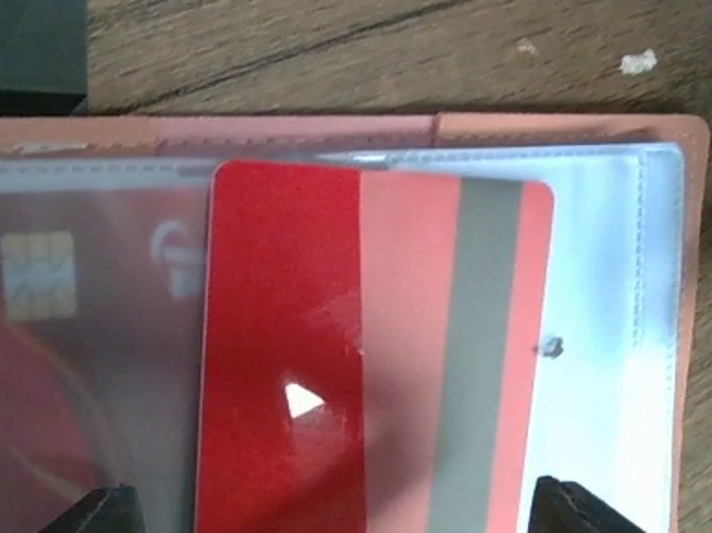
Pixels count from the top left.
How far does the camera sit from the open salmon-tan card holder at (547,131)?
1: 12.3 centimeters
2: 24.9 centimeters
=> 1
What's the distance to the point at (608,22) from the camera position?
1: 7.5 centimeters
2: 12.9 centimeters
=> 2
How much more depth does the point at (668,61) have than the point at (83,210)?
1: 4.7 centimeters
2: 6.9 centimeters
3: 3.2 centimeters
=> 1
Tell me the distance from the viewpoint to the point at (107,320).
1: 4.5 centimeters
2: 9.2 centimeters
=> 2
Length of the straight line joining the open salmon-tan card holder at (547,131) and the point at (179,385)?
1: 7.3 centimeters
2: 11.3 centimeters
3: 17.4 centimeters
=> 1
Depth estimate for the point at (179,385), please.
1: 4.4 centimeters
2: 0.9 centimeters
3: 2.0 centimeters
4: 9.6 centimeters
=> 4
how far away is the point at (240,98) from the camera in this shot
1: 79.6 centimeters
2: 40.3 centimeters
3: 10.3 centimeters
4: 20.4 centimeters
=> 3
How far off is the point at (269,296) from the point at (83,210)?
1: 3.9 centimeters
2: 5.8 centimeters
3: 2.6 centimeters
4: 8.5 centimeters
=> 3
